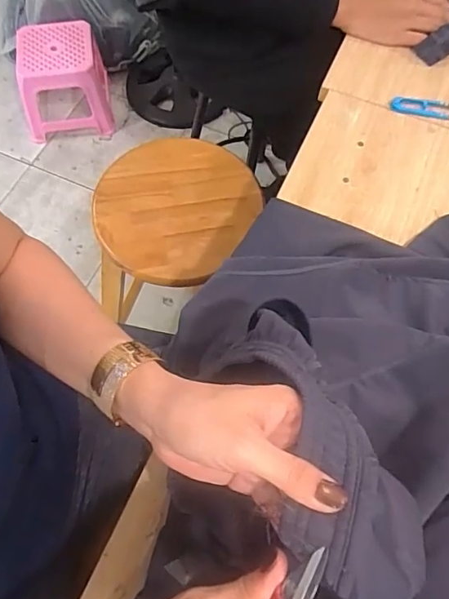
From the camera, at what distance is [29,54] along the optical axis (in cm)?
138.4

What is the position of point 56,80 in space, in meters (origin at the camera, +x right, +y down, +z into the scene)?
(-0.491, -0.641, 1.379)

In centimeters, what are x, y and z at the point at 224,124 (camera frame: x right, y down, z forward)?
(0.1, -58.5, 161.2)

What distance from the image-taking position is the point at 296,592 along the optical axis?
0.264 m

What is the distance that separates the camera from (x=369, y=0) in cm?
71.2

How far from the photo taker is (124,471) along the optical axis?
1.653ft

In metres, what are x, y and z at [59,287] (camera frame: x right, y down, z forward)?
(-0.123, -0.009, 0.359)

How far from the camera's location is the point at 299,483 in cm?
26.7

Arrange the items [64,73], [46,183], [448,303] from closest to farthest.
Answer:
[448,303] → [64,73] → [46,183]

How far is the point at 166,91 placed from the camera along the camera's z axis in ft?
5.332

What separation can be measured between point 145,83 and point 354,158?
1.190m

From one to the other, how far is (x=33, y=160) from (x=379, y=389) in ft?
4.559

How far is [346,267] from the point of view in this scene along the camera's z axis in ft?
1.853

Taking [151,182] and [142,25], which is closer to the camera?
[151,182]

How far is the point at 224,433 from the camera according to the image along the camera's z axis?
0.269 m

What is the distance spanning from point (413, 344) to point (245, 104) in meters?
0.603

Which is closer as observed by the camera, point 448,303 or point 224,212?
point 448,303

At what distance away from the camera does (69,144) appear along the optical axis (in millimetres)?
1558

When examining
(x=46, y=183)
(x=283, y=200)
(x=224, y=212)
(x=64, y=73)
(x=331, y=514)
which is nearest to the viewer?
(x=331, y=514)

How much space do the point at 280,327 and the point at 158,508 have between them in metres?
0.228

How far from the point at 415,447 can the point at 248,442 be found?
0.207m

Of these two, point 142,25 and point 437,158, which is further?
point 142,25

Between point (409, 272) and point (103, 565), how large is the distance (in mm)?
433
